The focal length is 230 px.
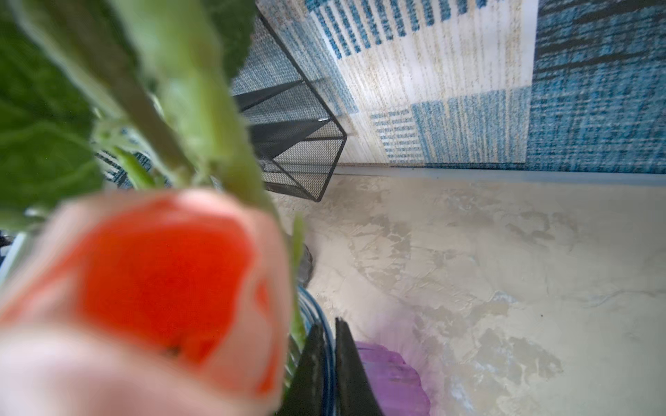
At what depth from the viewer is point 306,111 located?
383 millimetres

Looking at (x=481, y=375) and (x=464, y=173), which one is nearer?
(x=481, y=375)

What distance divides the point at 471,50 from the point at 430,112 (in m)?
0.085

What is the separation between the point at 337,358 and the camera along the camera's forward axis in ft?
0.246

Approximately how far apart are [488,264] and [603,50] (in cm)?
20.5

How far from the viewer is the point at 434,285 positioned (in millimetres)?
290

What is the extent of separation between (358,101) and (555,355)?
0.353 meters

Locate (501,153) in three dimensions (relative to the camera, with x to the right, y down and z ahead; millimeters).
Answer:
(234, -66, 317)

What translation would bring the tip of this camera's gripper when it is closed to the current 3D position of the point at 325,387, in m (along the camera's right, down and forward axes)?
(0.000, 0.007, -0.016)

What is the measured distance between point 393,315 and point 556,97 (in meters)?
0.285

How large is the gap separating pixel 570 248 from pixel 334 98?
343 mm

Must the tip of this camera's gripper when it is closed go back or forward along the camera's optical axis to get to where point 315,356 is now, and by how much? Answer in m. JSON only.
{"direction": "back", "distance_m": 0.020}

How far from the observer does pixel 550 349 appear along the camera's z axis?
0.699 ft

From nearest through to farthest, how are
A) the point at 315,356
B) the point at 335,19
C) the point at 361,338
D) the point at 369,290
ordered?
1. the point at 315,356
2. the point at 335,19
3. the point at 361,338
4. the point at 369,290

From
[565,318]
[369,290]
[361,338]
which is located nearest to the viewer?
[565,318]

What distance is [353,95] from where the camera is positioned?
1.168 feet

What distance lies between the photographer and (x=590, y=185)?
257 millimetres

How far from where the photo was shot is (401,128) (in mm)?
366

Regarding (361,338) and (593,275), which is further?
(361,338)

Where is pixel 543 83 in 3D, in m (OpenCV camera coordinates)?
(0.214, -0.114, 0.234)

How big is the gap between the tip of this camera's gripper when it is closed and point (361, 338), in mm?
242

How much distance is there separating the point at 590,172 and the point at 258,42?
43.9 centimetres

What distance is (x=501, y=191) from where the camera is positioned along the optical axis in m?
0.303

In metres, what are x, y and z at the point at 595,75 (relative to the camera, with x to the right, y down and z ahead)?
(0.240, -0.110, 0.211)

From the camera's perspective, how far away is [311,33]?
0.303 meters

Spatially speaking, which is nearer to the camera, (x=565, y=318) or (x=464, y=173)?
(x=565, y=318)

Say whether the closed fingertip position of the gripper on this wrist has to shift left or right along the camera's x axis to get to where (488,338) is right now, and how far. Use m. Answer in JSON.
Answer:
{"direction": "right", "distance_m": 0.164}
